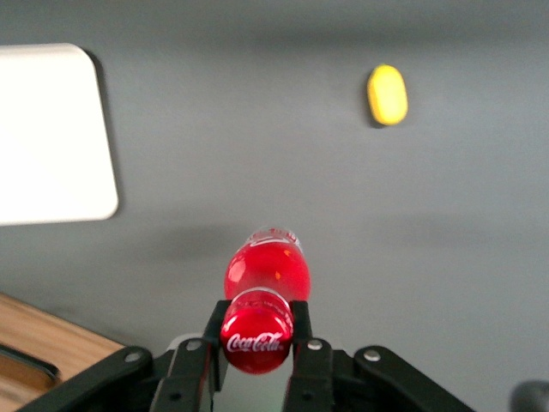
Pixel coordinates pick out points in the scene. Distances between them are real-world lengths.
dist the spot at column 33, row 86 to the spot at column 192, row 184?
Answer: ~10.8 inches
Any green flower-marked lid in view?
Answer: No
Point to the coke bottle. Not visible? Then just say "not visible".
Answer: column 264, row 277
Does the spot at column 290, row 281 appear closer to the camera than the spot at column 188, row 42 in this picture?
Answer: Yes
